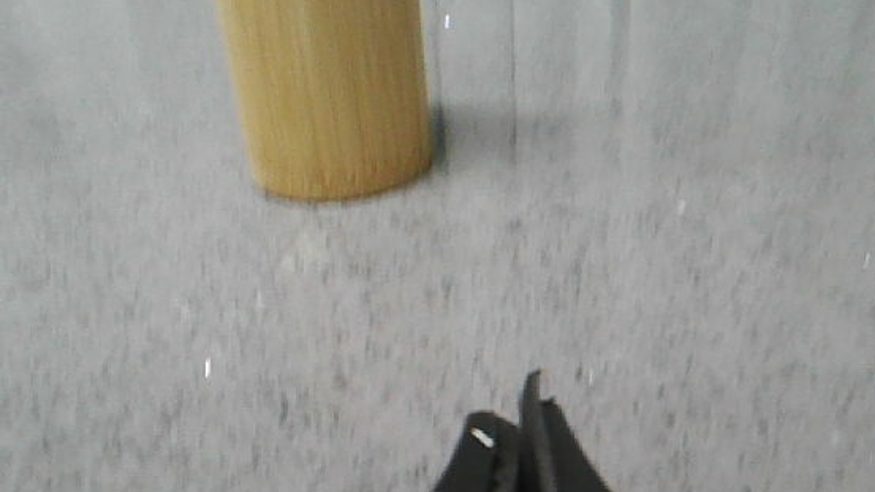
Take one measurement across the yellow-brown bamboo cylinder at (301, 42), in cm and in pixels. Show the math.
Real size ≈ 7.4 cm
Opposite edges: (227, 49), (420, 33)
Size in the image = sqrt((420 - 227)^2 + (49 - 33)^2) = 194 px
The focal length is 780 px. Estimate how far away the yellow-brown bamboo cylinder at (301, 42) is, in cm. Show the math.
Depth = focal length * real size / size in the image = 780 * 7.4 / 194 = 29.8 cm
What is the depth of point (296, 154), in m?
0.311
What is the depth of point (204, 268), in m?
0.285
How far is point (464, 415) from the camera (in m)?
0.213
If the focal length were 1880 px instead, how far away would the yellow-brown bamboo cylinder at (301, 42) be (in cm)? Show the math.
Depth = focal length * real size / size in the image = 1880 * 7.4 / 194 = 71.7 cm
